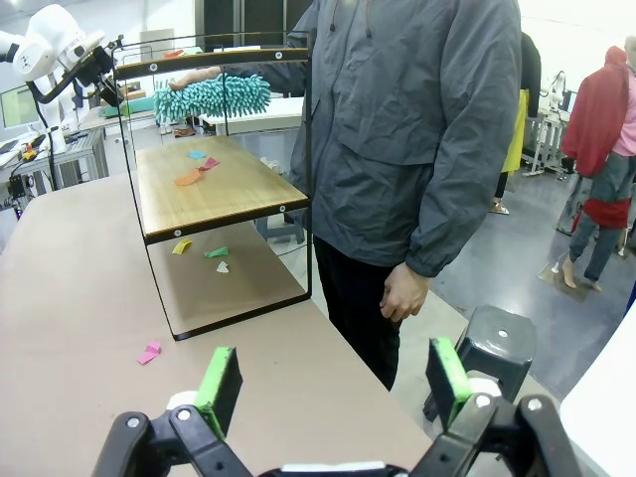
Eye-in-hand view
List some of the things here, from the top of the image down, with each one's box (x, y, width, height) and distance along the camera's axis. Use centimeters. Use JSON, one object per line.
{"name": "mannequin", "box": [563, 37, 73, 254], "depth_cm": 141.5}
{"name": "red hoodie", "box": [562, 47, 67, 130], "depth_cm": 139.7}
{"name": "orange paper scrap", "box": [174, 169, 28, 17], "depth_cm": 51.2}
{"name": "gray plastic stool", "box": [254, 218, 51, 26], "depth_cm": 230.4}
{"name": "yellow paper scrap", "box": [172, 238, 20, 16], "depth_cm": 65.9}
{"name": "gray plastic stool", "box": [423, 305, 113, 117], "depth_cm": 101.2}
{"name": "pink paper scrap", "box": [136, 341, 25, 25], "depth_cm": 42.5}

